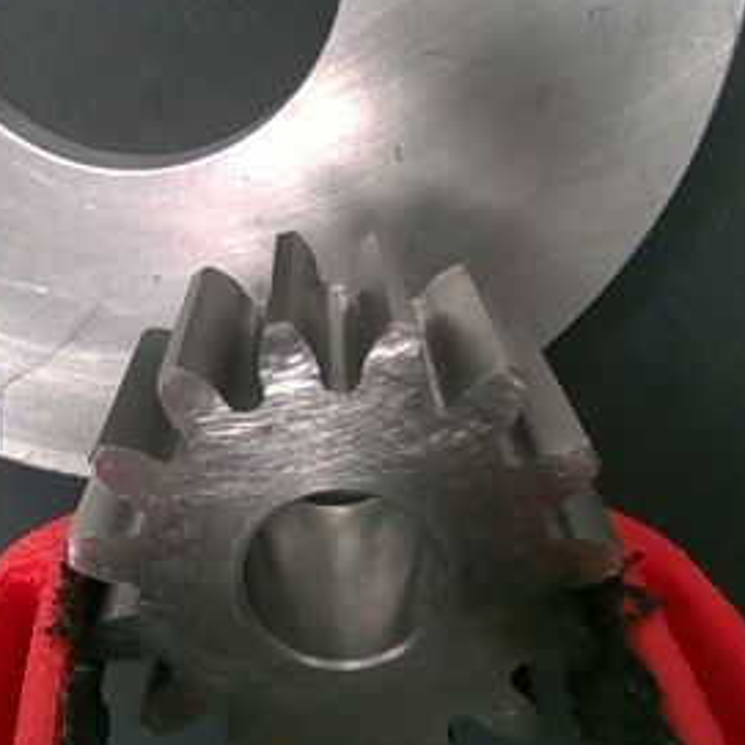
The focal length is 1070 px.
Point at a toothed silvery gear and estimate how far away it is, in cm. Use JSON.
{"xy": [388, 611], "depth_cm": 8.2}
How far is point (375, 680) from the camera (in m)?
0.081
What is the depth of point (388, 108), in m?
0.120
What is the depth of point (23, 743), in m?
0.069
